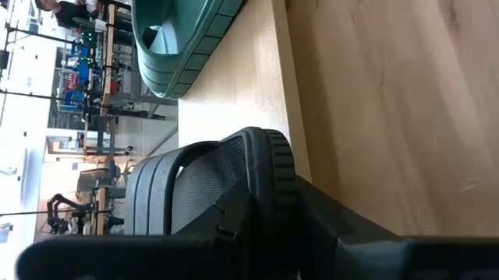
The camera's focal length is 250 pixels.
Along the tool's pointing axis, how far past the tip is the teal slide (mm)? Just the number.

232

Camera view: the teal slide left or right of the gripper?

left

